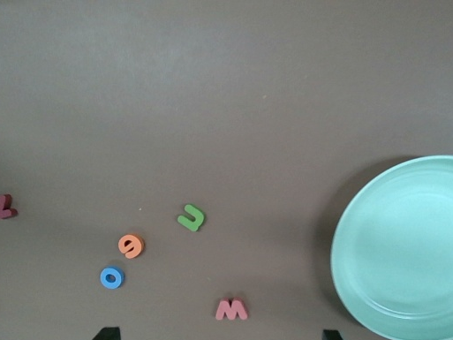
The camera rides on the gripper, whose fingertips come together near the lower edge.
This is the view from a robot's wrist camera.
Determine the left-right offset of the blue plate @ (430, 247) from the fingertips.
a) right: 206 mm
b) left: 206 mm
a)
how far do the fingers have to go forward to get to the blue plate
a) 358 mm
b) 193 mm
c) 105 mm
d) 56 mm
b)
